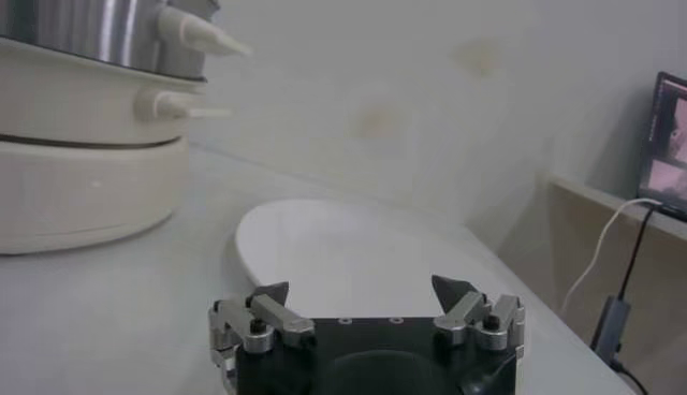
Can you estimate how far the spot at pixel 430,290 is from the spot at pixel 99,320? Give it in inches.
About 12.3 inches.
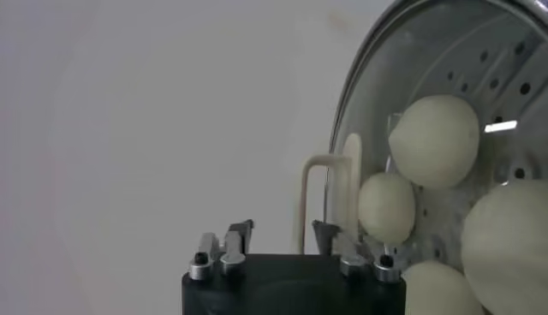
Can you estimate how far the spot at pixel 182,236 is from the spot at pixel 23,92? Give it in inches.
About 15.8 inches.
